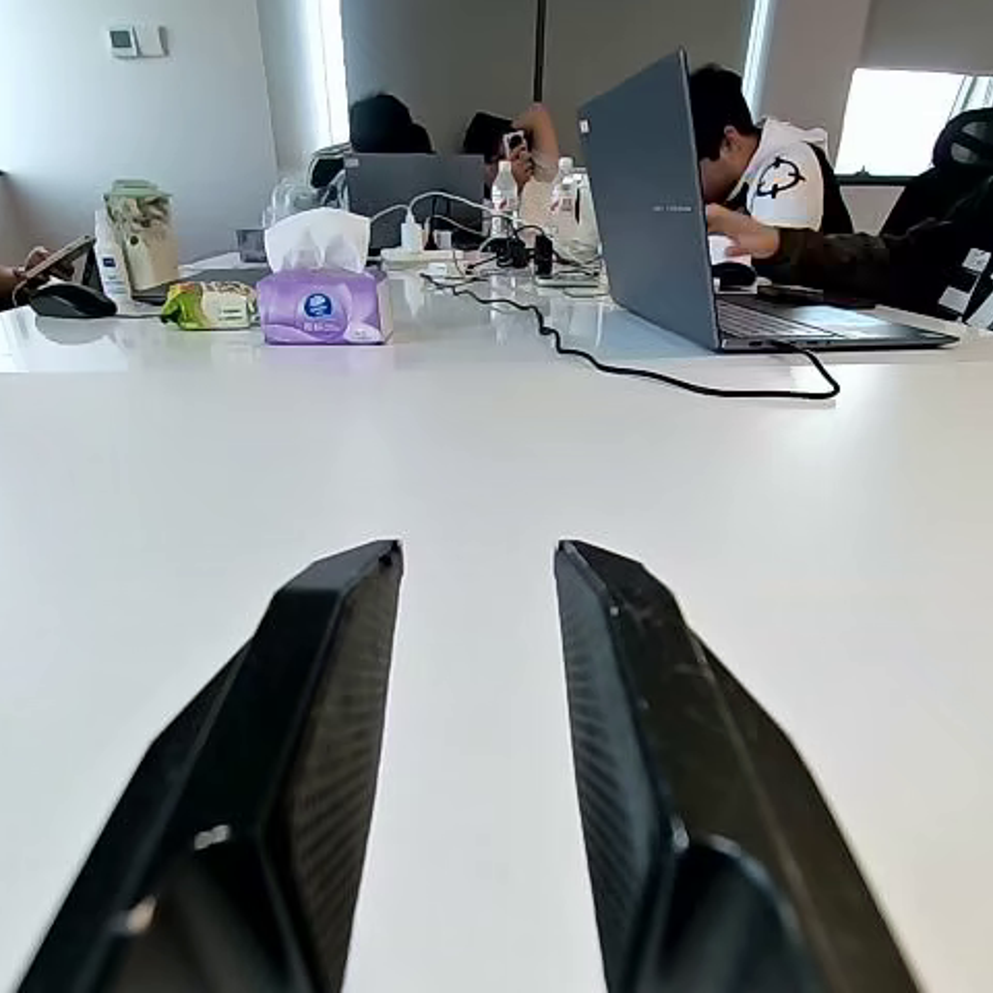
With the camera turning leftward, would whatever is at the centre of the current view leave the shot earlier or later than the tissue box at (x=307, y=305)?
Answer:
earlier
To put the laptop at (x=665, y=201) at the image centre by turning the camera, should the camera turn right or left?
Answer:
right
